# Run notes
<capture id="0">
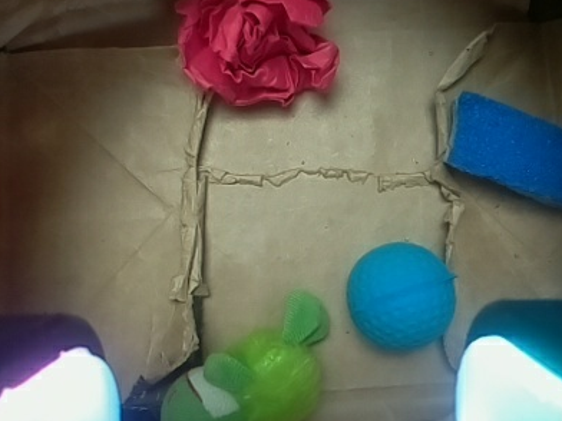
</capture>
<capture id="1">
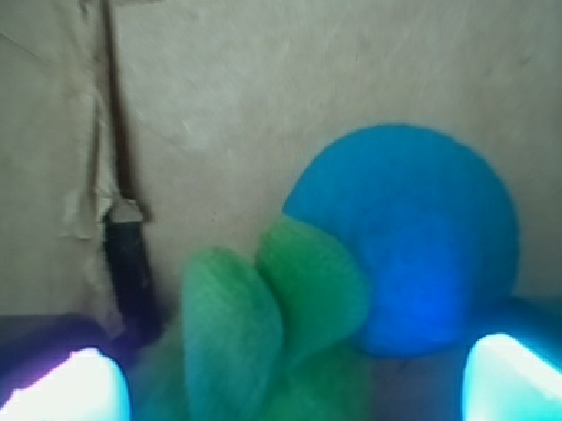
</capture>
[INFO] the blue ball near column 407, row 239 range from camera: 3 inches
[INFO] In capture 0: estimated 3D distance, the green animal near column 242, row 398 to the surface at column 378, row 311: 2 inches
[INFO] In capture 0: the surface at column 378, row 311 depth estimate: 7 inches
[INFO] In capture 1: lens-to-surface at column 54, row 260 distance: 4 inches
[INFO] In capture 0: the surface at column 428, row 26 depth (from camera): 8 inches
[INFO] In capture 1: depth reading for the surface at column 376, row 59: 4 inches
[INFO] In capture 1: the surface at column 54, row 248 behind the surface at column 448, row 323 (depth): 1 inch
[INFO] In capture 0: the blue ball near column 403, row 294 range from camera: 7 inches
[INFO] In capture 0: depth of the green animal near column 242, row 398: 6 inches
